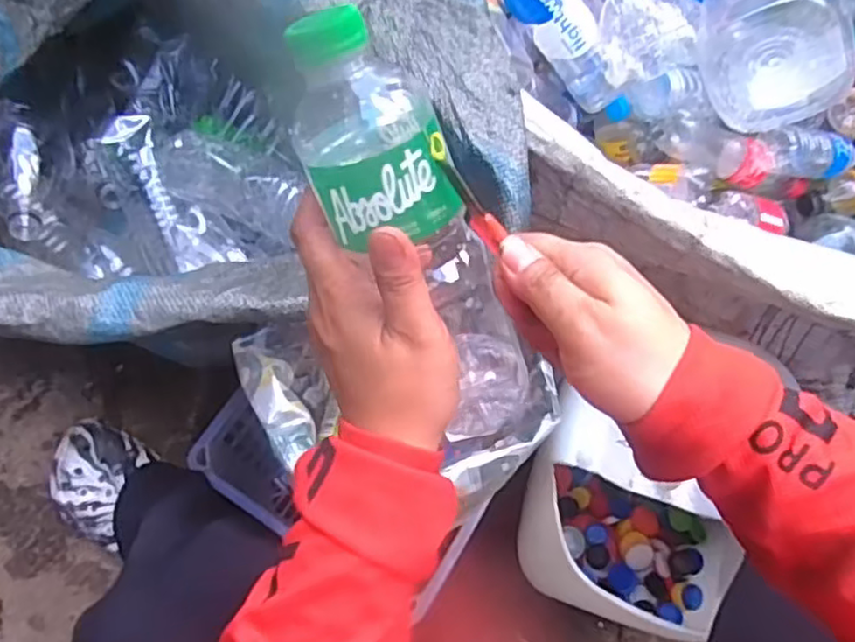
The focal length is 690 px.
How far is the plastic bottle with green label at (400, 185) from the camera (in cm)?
31.4
